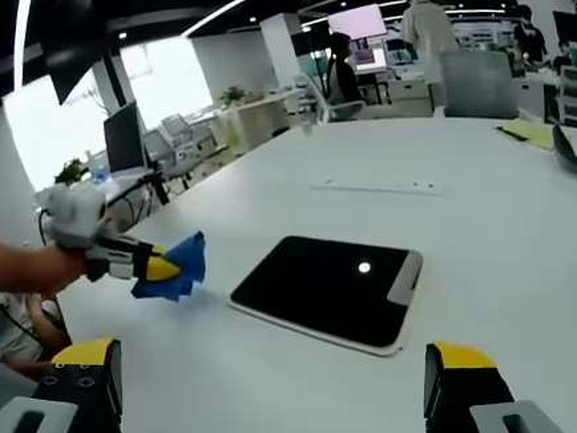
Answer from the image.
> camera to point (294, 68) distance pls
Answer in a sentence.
It's about 517.9 centimetres away.
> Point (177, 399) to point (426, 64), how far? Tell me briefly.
~246.9 centimetres
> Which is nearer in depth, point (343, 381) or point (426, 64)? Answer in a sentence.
The closer one is point (343, 381).
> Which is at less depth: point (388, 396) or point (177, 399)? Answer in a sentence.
I'd say point (388, 396).
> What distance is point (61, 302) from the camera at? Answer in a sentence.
The camera is 45.9 centimetres from point (61, 302).
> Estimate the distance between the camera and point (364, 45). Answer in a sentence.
Its depth is about 258.7 centimetres.
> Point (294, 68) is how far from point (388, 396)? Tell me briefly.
Roughly 591.7 centimetres in a straight line.
